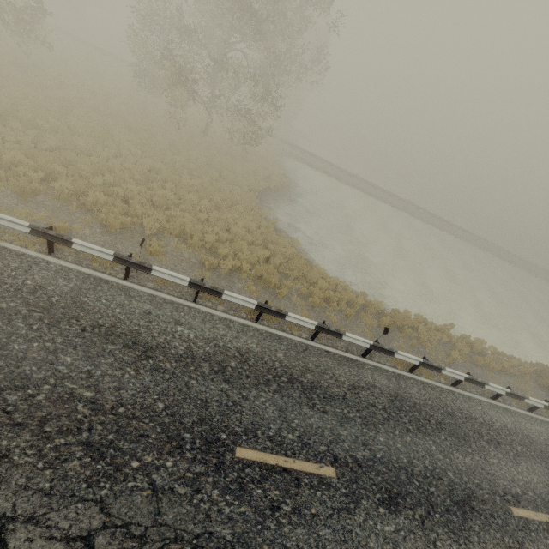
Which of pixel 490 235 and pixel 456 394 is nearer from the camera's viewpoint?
pixel 456 394

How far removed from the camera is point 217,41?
20391 mm

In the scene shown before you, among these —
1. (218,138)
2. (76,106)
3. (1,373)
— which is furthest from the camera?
(218,138)

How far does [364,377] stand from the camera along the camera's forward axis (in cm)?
859

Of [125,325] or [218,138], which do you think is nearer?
[125,325]

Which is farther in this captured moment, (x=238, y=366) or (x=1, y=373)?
(x=238, y=366)

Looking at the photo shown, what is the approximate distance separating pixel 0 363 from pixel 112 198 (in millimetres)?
7594

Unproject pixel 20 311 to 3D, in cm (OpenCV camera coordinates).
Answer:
(-533, 78, 576)

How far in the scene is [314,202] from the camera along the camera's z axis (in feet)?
76.6

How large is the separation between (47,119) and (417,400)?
65.6ft

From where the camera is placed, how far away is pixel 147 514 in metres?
4.20

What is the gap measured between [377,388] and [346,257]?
989 centimetres

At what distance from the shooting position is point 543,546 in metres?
6.54

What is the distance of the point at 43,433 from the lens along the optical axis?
4.41 metres

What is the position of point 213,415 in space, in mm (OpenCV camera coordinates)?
(-1280, 2944, 5727)

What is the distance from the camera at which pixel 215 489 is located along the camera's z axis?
4785mm

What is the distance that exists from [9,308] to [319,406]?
24.0 feet

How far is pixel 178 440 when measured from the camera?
16.8ft

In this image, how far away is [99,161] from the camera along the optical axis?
40.3ft

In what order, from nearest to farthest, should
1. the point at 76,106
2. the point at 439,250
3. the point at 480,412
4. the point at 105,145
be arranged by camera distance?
the point at 480,412
the point at 105,145
the point at 76,106
the point at 439,250
